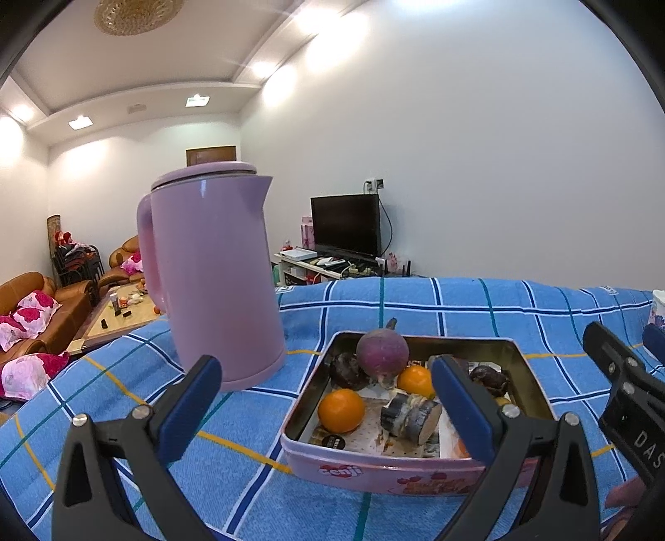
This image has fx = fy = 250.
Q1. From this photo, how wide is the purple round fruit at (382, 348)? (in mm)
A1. Approx. 50 mm.

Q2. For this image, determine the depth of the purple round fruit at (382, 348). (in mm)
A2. Approx. 217 mm.

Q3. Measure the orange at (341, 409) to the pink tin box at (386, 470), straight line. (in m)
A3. Approx. 0.069 m.

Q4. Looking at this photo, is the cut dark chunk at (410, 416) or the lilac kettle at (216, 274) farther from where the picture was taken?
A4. The lilac kettle.

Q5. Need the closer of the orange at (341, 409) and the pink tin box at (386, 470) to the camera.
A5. The pink tin box.

